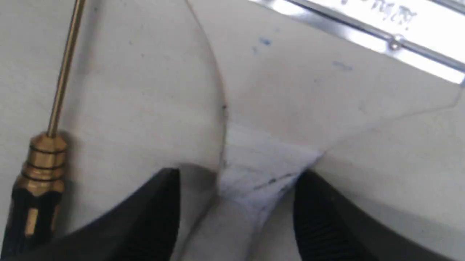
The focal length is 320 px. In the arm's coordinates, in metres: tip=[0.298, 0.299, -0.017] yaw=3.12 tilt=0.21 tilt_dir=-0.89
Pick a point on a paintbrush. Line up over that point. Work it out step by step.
Paintbrush: pixel (290, 94)
Where the gripper would land: (238, 193)
Offset right in the image ≈ 0.017 m
Offset up in the image ≈ 0.038 m
Image right, in the arm's axes = (cos(yaw), sin(yaw)) = (cos(3.12), sin(3.12)) = (-1.000, 0.022)
Image up, in the arm's axes = (-sin(yaw), cos(yaw)) = (-0.022, -1.000)
Move = offset right * image right + offset up * image up = 0.017 * (-1.000, 0.022) + 0.038 * (-0.022, -1.000) = (-0.018, -0.038) m
New position = tip + move = (0.298, 0.299) + (-0.018, -0.038) = (0.280, 0.261) m
Distance to move = sqrt((-0.018)^2 + (-0.038)^2) = 0.042 m
Lined up before moving (within 0.02 m)? 0.042 >= 0.02, so no
